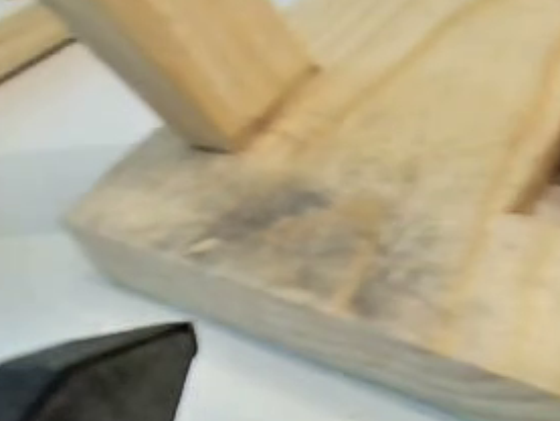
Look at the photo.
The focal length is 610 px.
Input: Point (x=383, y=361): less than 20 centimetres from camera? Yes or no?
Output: Yes
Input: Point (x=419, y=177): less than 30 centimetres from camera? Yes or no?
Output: Yes
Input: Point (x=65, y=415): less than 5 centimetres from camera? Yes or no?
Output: No
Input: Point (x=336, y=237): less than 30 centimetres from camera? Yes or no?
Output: Yes
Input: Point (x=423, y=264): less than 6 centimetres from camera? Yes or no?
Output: No
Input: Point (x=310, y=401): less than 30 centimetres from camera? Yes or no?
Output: Yes
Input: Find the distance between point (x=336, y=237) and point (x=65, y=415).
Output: About 7.5 centimetres
